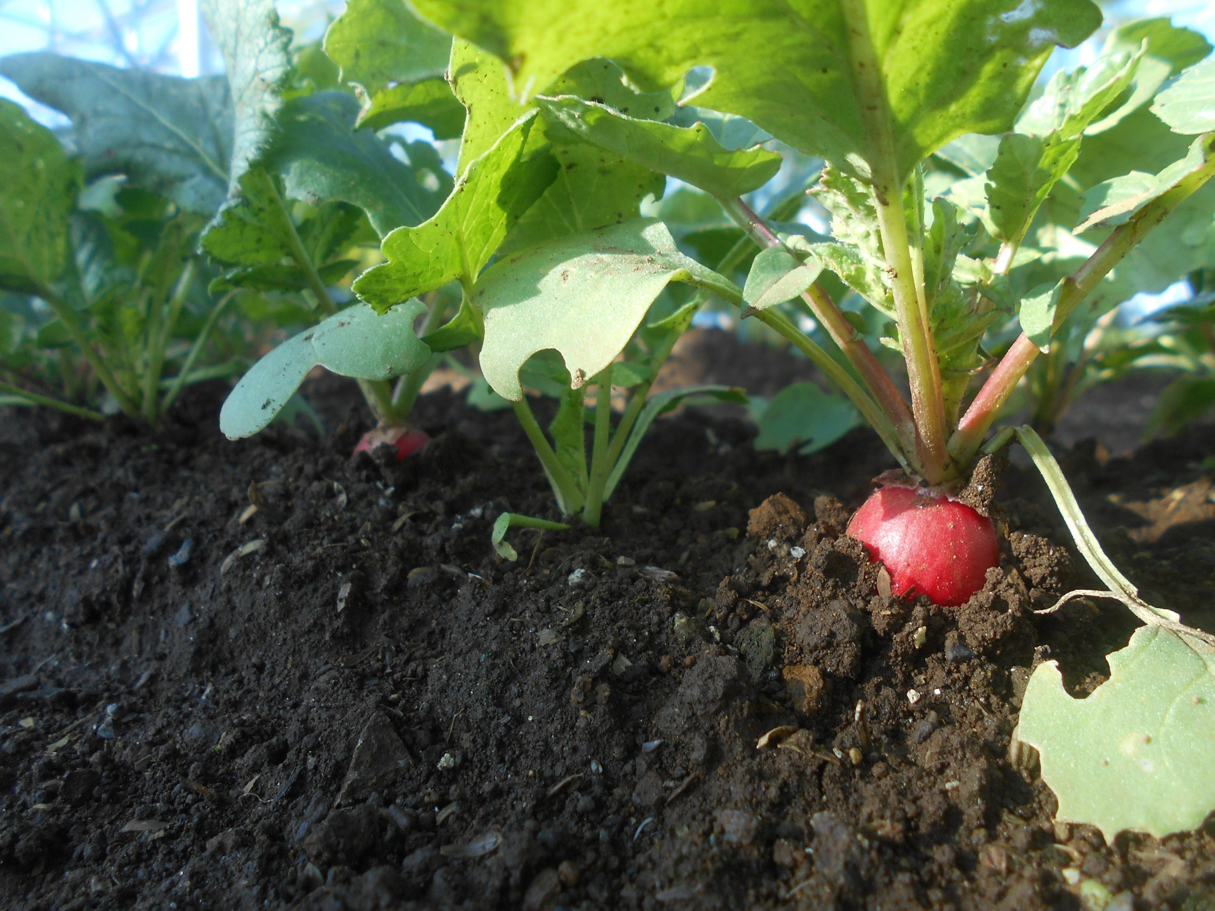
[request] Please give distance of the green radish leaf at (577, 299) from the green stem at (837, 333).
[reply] Best guess: 4.9cm.
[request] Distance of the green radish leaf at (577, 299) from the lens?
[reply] It's about 13.9cm away.
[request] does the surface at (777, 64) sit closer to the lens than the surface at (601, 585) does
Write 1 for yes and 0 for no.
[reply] 1
